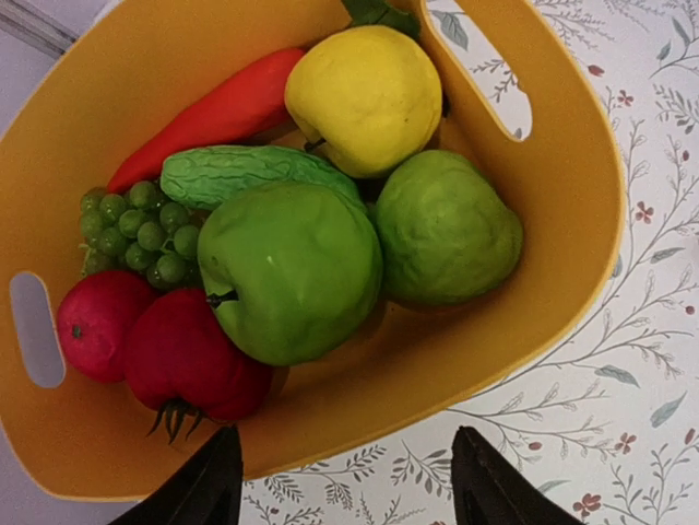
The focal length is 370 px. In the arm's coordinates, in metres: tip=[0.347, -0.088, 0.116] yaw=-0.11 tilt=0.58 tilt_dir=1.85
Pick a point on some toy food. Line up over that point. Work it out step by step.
Toy food: at (289, 268)
Going straight down, the gripper lands at: (347, 446)
Gap right in the picture ≈ -0.025 m
Gap up in the picture ≈ 0.051 m
Picture right, in the arm's axes = (cos(yaw), sin(yaw)) = (cos(-0.11), sin(-0.11)) = (0.994, -0.110)
Picture up, in the arm's axes = (-sin(yaw), cos(yaw)) = (0.110, 0.994)
Move = gap right · picture right + gap up · picture up = -0.025 · (0.994, -0.110) + 0.051 · (0.110, 0.994) = (-0.019, 0.053) m
Target = tip + move = (0.347, -0.088) + (-0.019, 0.053) = (0.328, -0.035) m
Length of the move = √((-0.019)² + 0.053²) = 0.056 m
Lined up before moving (within 0.02 m)? 0.056 ≥ 0.02, so no
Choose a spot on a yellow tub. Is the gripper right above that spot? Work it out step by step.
Yellow tub: at (568, 241)
Going straight down, the gripper lands at: (347, 446)
Gap right in the picture ≈ 0.067 m
Gap up in the picture ≈ 0.058 m
Picture right, in the arm's axes = (cos(yaw), sin(yaw)) = (cos(-0.11), sin(-0.11)) = (0.994, -0.110)
Picture up, in the arm's axes = (-sin(yaw), cos(yaw)) = (0.110, 0.994)
Move = gap right · picture right + gap up · picture up = 0.067 · (0.994, -0.110) + 0.058 · (0.110, 0.994) = (0.073, 0.050) m
Target = tip + move = (0.347, -0.088) + (0.073, 0.050) = (0.420, -0.038) m
Length of the move = √(0.073² + 0.050²) = 0.088 m
Lined up (within 0.02 m)? 0.088 ≥ 0.02, so no
